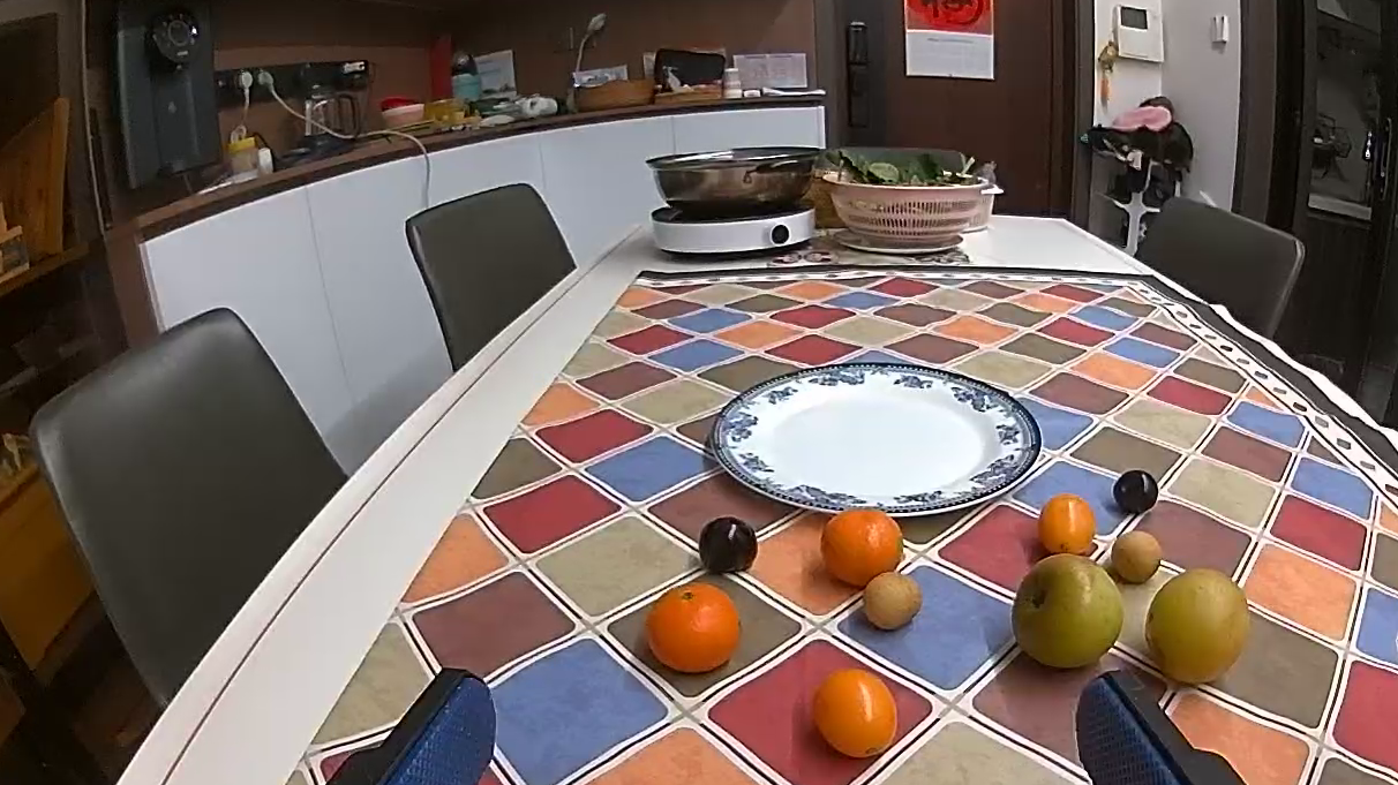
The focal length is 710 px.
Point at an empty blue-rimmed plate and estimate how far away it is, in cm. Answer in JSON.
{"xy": [876, 442], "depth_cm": 47.1}
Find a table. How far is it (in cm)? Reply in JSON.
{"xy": [356, 568], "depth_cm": 36.8}
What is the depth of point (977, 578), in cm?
34.7
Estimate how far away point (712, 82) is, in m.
2.05
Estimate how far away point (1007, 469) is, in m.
0.41
